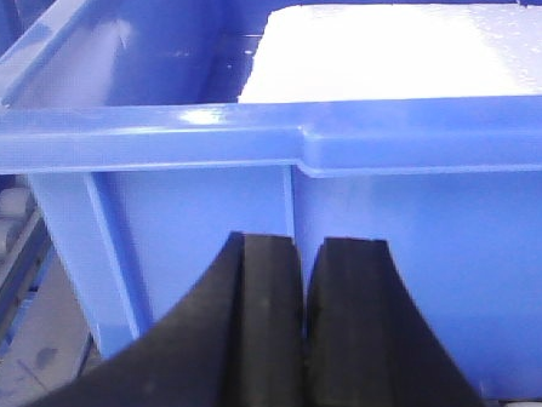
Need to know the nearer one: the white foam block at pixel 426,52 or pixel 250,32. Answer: the white foam block at pixel 426,52
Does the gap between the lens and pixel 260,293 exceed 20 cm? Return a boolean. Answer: false
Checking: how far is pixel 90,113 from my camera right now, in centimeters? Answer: 19.1 cm
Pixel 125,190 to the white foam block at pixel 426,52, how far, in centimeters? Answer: 28.3 cm
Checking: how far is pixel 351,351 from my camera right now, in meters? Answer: 0.082 m
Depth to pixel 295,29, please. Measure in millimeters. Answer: 457 mm
